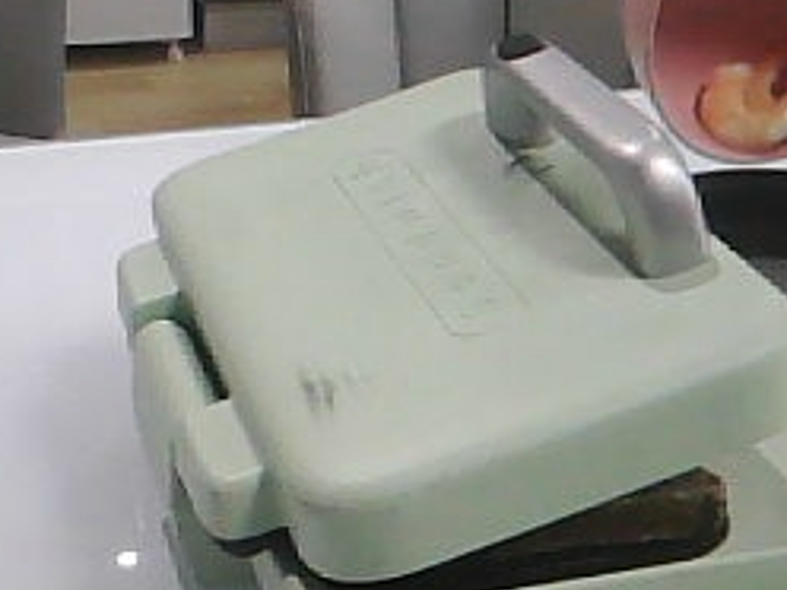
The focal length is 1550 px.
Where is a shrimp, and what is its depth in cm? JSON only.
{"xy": [775, 99], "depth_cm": 61.9}
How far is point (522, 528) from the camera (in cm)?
45.0
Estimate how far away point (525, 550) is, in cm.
47.2
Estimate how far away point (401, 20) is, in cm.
143.5
